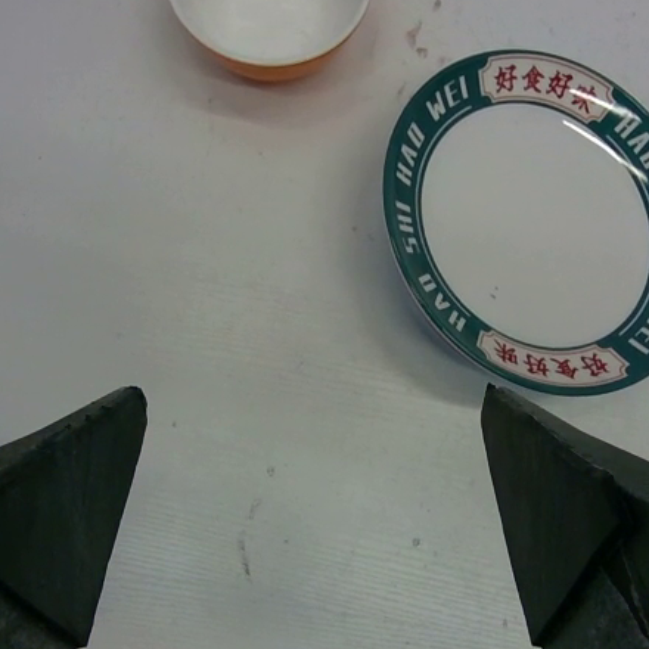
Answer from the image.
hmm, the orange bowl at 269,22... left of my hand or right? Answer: left
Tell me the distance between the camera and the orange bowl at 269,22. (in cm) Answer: 36.4
